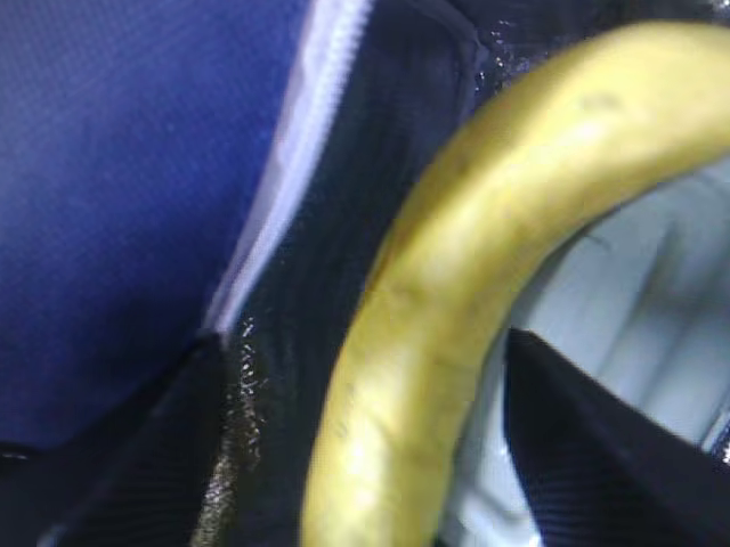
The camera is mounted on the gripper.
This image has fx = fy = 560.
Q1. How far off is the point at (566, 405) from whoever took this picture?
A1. 3.5 inches

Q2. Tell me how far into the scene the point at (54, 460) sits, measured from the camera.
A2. 2.9 inches

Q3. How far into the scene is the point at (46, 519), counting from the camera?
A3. 2.4 inches

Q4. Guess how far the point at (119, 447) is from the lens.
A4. 3.0 inches

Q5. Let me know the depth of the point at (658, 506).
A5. 2.5 inches

